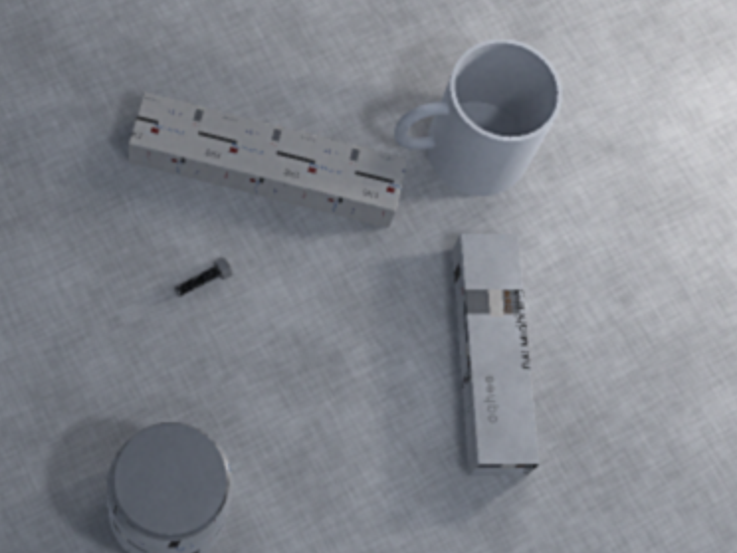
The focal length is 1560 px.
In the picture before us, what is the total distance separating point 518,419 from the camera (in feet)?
3.867

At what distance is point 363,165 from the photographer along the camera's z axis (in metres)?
1.230

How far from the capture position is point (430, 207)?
1.267m

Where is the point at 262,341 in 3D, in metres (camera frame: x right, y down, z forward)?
(-0.082, 0.051, 1.209)

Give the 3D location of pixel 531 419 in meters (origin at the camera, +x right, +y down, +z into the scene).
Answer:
(0.122, 0.107, 1.180)

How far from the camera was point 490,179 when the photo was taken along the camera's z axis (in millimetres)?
1244

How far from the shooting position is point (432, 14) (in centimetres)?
132.8

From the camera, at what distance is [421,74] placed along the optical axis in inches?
51.45

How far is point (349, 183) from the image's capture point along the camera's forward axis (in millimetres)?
1223

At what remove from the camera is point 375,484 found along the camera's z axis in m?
1.183

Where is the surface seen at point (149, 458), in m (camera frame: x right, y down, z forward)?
(-0.148, 0.124, 1.056)

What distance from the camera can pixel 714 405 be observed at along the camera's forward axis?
124.2cm
